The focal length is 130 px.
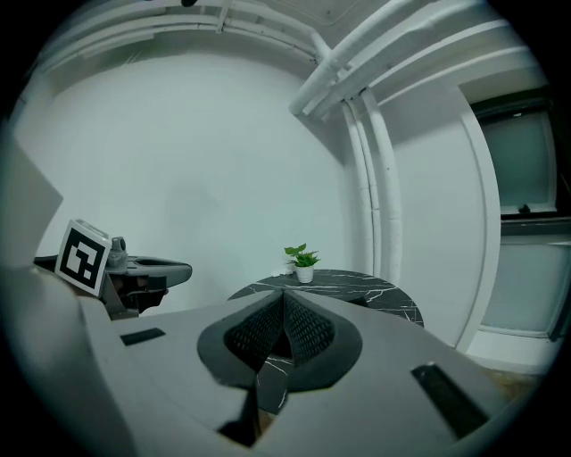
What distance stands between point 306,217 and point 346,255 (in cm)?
56.1

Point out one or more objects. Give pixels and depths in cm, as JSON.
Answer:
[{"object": "table", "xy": [358, 290], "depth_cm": 53.7}]

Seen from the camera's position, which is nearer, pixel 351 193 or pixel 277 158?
pixel 277 158

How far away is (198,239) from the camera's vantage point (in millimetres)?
654

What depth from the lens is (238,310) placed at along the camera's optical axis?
75 millimetres

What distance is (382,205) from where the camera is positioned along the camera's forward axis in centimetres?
74.3

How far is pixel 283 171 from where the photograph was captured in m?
0.888

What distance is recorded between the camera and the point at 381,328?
2.01 inches

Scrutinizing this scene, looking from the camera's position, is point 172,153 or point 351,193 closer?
point 172,153

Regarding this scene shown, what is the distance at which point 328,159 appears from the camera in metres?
1.085

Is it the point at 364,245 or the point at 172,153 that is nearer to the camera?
the point at 172,153

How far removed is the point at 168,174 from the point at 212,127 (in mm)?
396

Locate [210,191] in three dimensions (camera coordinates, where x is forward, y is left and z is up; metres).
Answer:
(0.680, 0.419, 0.194)

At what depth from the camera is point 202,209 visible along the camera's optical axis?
66.4 centimetres

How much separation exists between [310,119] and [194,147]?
3.241 feet

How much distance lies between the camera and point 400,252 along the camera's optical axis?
65.9 cm

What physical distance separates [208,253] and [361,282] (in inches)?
32.50

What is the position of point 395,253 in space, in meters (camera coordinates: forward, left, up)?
(0.670, -0.658, -0.159)
